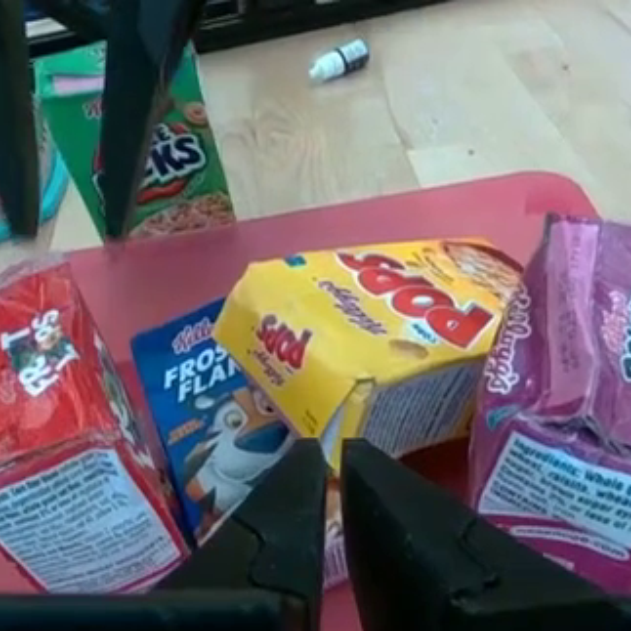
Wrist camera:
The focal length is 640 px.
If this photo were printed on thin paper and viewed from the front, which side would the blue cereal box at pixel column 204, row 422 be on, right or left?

left

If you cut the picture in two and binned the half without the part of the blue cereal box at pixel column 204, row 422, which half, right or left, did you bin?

right

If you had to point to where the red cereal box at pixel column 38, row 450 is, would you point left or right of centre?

left

